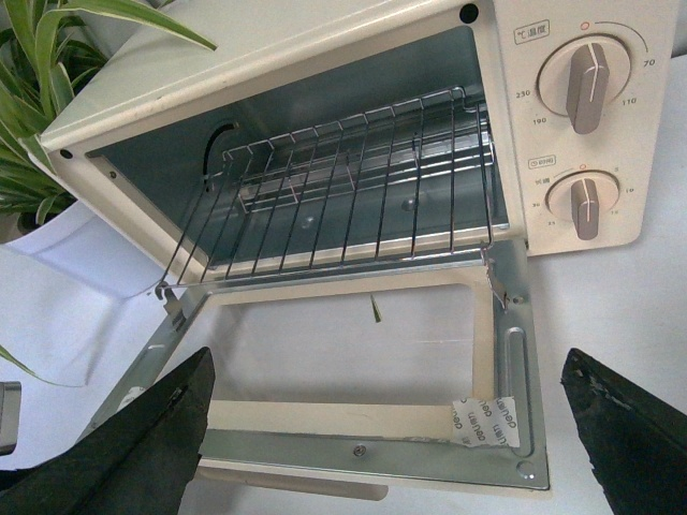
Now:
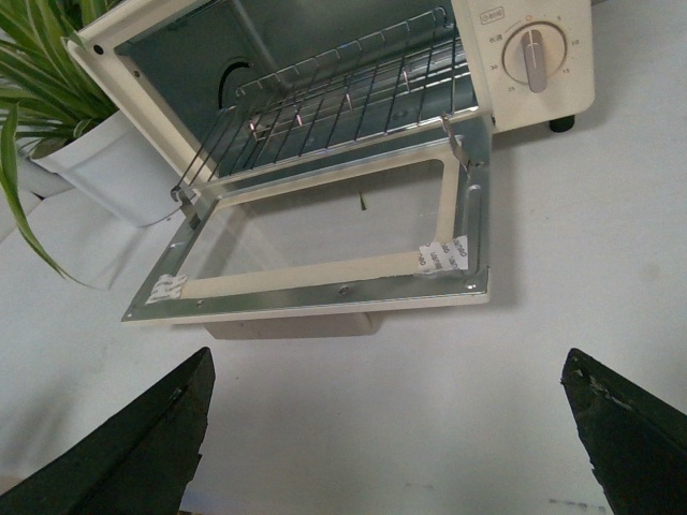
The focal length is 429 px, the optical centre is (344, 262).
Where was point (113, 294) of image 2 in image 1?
[91, 389]
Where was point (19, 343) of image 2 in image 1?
out of view
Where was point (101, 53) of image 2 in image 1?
[69, 157]
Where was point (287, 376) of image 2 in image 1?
out of view
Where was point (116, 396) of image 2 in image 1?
out of view
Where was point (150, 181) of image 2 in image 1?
[127, 257]
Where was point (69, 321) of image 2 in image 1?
[41, 420]
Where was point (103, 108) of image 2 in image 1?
hidden
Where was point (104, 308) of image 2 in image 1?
[83, 408]
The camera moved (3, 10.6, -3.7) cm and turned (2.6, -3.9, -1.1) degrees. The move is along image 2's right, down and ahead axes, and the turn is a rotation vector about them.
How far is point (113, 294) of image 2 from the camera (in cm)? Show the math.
In image 1: (91, 389)
Lens distortion: small
Without the rotation = (91, 389) rotated by (-2.6, 3.9, 1.1) degrees = (123, 401)
Disparity in y = 401 − 294 = 107 px
Pixels from centre = 401 − 262 = 139 px
Depth = (focal length × move down − pixels from centre × move ahead) ÷ disparity = (429 × 10.6 − 139 × (-3.7)) ÷ 107 = (4547.4 − (-514.3)) ÷ 107 = 5061.7 ÷ 107 = 47.3 cm
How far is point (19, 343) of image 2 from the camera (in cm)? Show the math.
In image 1: out of view, so can't triangulate
Depth ≈ 48.4 cm
